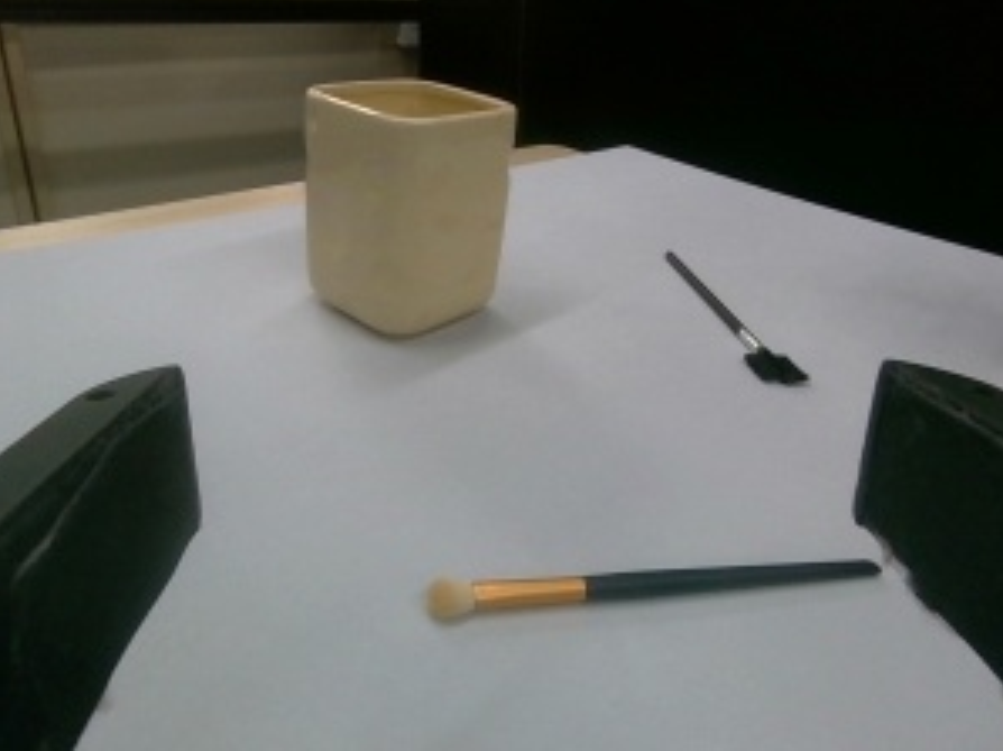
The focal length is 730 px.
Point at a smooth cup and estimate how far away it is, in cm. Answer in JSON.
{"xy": [408, 136], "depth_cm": 31.1}
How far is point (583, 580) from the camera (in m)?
0.23
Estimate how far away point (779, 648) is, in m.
0.22
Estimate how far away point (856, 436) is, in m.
0.33
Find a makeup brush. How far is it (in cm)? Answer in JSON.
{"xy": [456, 597], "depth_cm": 22.2}
